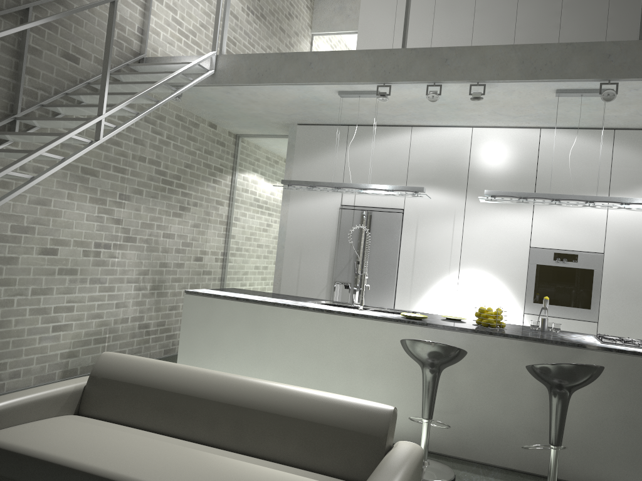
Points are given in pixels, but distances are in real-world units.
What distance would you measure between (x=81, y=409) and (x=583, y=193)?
4990 millimetres

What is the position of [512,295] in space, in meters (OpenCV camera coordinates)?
(2.02, 0.58, 5.87)

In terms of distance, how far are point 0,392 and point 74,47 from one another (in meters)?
3.06

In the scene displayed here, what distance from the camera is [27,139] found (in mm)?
4237

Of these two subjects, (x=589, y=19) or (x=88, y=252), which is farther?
(x=589, y=19)

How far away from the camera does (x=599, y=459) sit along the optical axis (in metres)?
3.83

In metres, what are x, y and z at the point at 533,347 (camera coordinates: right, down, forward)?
(1.53, 0.78, 4.01)

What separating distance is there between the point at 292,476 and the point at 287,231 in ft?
14.6

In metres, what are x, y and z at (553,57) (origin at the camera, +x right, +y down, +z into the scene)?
(1.87, -1.47, 4.46)

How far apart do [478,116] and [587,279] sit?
1997 mm

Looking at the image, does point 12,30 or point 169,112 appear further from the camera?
point 169,112

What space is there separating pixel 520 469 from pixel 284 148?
5.01 metres

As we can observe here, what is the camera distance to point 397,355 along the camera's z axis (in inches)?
171

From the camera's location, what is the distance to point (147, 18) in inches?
229

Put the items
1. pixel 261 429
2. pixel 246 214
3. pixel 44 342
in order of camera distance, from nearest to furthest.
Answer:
pixel 261 429 → pixel 44 342 → pixel 246 214

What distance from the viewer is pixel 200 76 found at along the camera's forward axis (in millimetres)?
5374

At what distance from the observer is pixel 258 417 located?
2.85m

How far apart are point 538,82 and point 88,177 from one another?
412cm

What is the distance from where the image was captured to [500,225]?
5.95 meters

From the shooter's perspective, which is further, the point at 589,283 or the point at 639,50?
the point at 589,283

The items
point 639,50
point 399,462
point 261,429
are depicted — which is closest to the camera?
point 399,462

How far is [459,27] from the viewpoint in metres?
8.35

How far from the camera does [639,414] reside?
12.3 ft
